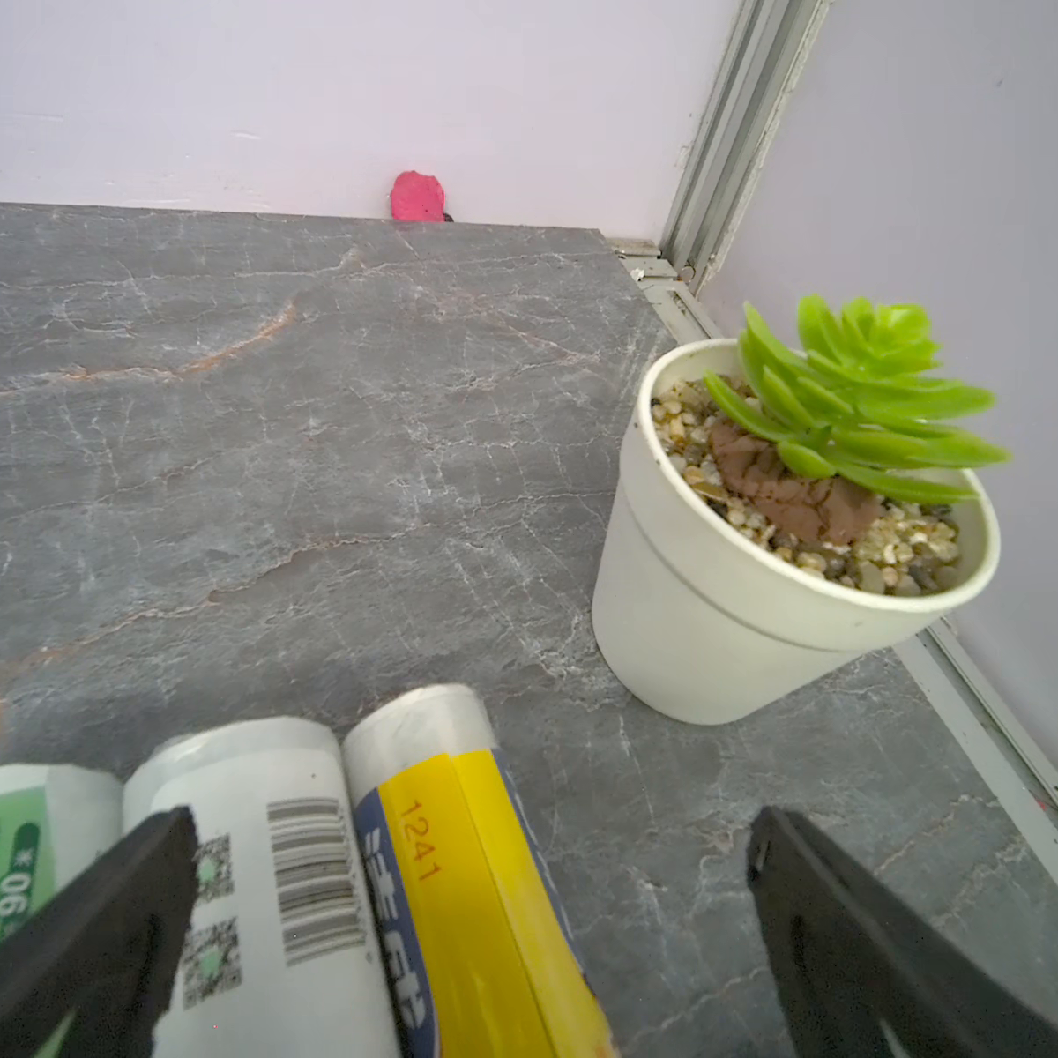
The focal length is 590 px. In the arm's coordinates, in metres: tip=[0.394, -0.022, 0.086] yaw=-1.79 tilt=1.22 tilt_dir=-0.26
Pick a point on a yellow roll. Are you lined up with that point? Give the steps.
Yellow roll: pixel (470, 878)
Spot straight below the gripper: (448, 907)
Gap right in the image ~ 0.004 m
Gap up in the image ~ 0.005 m
Image right, in the arm's axes = (cos(yaw), sin(yaw)) = (cos(-1.79), sin(-1.79)) = (-0.217, -0.976)
Image up, in the arm's axes = (-sin(yaw), cos(yaw)) = (0.976, -0.217)
Move = gap right * image right + gap up * image up = 0.004 * (-0.217, -0.976) + 0.005 * (0.976, -0.217) = (0.004, -0.005) m
Goal = tip + move = (0.394, -0.022) + (0.004, -0.005) = (0.398, -0.027) m
Distance to move = sqrt(0.004**2 + (-0.005)**2) = 0.006 m
Lined up (within 0.02 m)? 0.006 < 0.02, so yes
